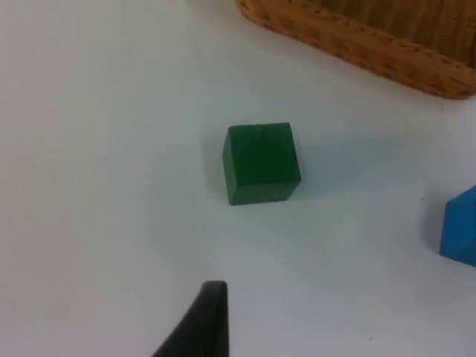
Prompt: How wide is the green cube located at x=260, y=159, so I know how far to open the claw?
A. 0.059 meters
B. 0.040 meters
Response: A. 0.059 meters

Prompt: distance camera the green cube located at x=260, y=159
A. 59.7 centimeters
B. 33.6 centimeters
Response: B. 33.6 centimeters

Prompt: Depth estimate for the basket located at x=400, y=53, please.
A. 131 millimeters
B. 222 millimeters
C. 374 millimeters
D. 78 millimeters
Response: C. 374 millimeters

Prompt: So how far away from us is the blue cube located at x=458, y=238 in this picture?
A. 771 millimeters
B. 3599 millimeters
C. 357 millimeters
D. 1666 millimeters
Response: C. 357 millimeters

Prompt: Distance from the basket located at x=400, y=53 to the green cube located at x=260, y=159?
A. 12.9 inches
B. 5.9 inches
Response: B. 5.9 inches

